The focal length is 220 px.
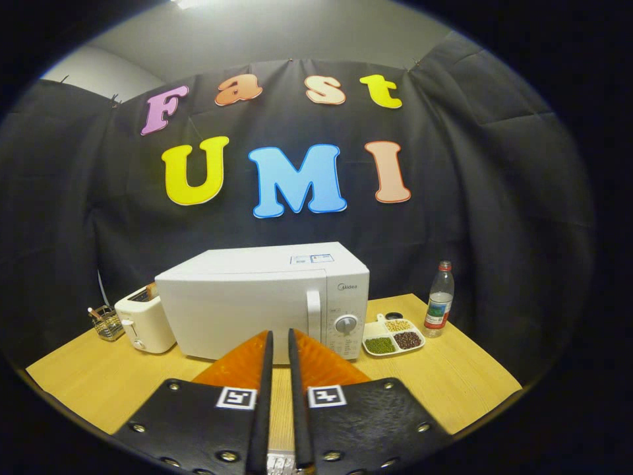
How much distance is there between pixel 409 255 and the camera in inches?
30.15

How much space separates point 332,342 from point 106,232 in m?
1.018

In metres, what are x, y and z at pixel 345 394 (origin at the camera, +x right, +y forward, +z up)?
(0.015, 0.062, -0.069)

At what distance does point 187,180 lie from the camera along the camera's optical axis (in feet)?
2.305

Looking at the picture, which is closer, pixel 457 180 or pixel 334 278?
pixel 334 278

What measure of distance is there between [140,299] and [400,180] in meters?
0.939

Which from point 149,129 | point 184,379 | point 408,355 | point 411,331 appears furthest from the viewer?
point 149,129

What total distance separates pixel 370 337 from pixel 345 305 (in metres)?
0.193

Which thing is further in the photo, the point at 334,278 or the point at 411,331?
the point at 411,331

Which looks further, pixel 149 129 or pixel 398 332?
pixel 149 129

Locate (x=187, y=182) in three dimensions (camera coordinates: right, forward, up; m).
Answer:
(-0.487, 0.703, 0.254)

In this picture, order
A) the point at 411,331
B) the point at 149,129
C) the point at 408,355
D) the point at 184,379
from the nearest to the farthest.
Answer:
the point at 184,379
the point at 408,355
the point at 411,331
the point at 149,129

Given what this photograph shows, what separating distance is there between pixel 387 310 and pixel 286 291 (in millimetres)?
389

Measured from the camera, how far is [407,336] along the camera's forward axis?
0.428 meters

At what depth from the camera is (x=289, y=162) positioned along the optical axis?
2.407 ft

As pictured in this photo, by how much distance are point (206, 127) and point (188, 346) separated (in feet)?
2.919

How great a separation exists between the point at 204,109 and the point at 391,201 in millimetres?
903

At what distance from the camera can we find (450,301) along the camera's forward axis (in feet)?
1.291

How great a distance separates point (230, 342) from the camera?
336 mm

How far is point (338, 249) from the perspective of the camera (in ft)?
1.591

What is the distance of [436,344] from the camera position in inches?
14.70

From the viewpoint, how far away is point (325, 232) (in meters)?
0.770

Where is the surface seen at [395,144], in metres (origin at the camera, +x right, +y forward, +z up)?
(0.333, 0.755, 0.427)
